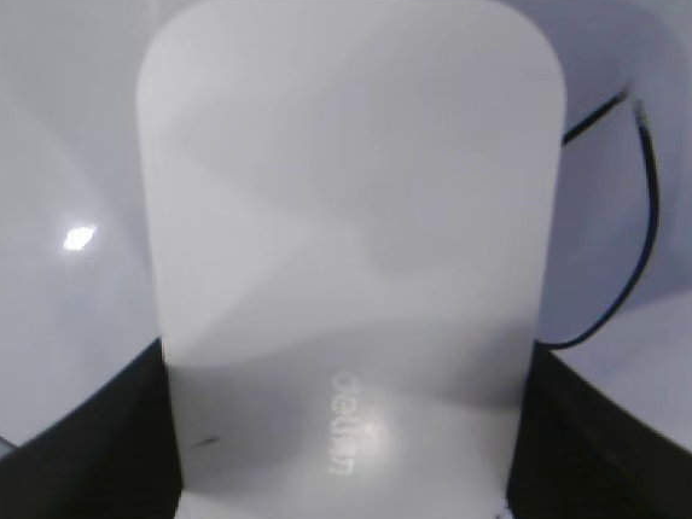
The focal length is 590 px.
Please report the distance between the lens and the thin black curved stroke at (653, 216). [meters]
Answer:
0.113 m
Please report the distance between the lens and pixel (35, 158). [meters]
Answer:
0.106 m
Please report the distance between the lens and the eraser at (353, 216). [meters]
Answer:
0.088 m
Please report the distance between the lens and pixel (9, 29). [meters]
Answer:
0.096 m
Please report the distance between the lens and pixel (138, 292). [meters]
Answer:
0.122 m
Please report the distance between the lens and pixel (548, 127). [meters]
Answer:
0.082 m
